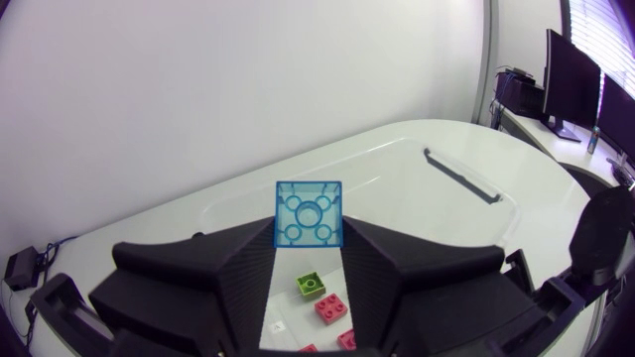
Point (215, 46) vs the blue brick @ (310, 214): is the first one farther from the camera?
Yes.
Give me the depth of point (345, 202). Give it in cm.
About 26.4 cm.
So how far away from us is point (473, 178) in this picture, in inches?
About 8.2 in.
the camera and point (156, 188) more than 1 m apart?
No.
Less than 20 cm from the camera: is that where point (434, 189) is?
No.
